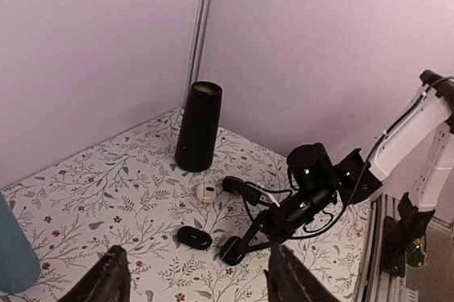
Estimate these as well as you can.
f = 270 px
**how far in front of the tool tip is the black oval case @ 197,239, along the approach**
10.5 in

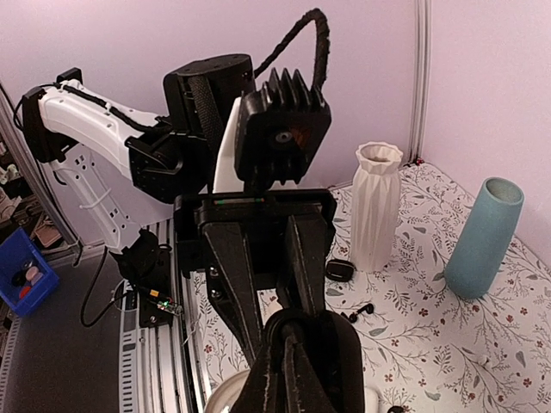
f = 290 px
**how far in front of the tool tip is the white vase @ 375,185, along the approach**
12.6 in

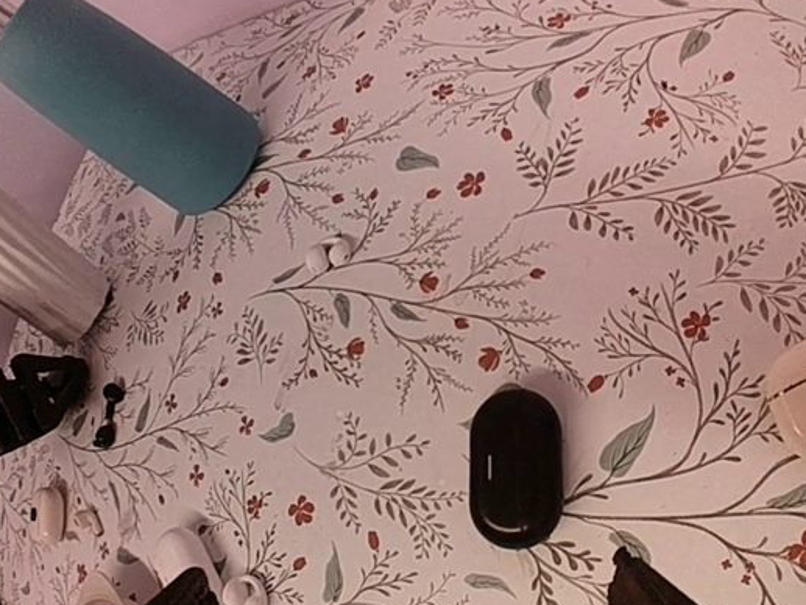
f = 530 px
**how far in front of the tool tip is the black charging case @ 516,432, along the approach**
4.2 in

